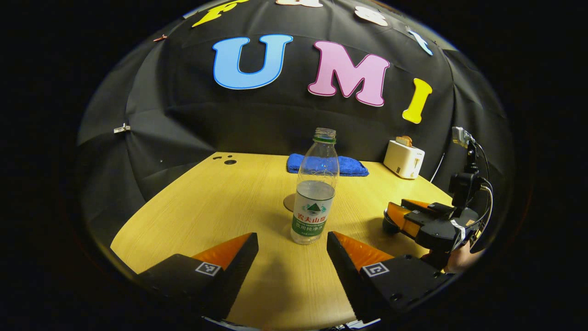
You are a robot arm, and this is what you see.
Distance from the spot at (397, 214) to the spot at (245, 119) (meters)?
around 0.64 meters
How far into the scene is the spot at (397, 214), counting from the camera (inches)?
around 9 inches
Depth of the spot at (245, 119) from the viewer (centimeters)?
around 58 centimeters
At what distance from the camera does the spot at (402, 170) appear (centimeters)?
around 57 centimeters
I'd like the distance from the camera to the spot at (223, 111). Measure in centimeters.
around 54 centimeters
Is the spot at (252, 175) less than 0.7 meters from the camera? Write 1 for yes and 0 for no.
1
